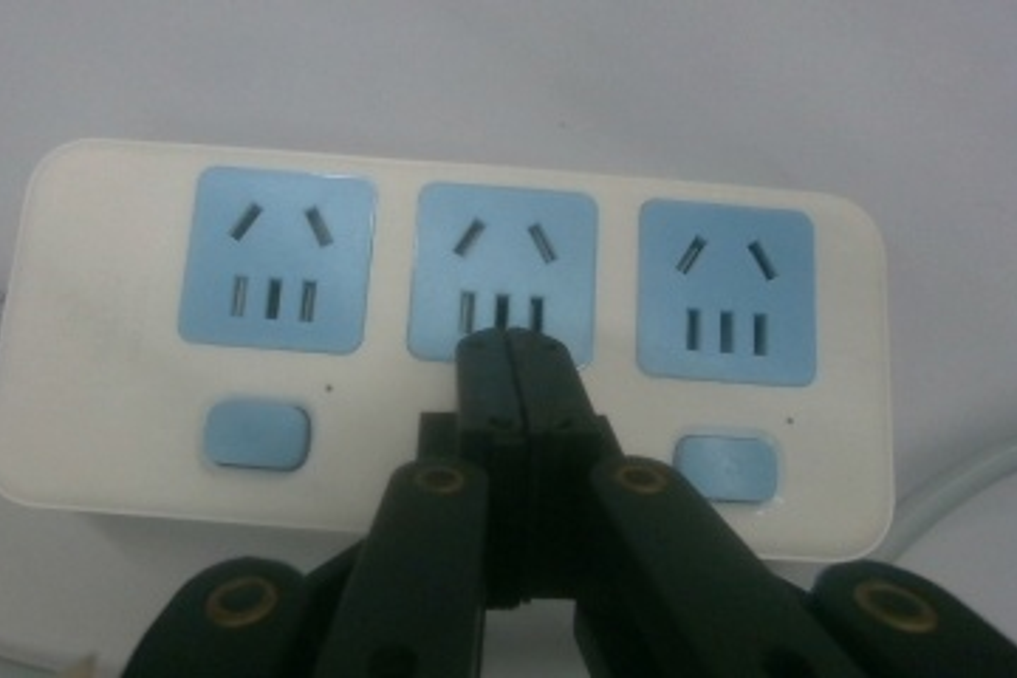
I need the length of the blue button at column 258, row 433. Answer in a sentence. From one end to the other, the blue button at column 258, row 433 is roughly 1.8 cm.
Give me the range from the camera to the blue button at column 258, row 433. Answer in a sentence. From the viewpoint of this photo, the blue button at column 258, row 433 is 10.3 cm away.
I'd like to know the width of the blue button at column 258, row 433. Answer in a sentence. The width of the blue button at column 258, row 433 is 1.1 cm.
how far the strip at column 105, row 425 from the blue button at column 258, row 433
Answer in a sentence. distance from the strip at column 105, row 425 to the blue button at column 258, row 433 is roughly 2.7 cm
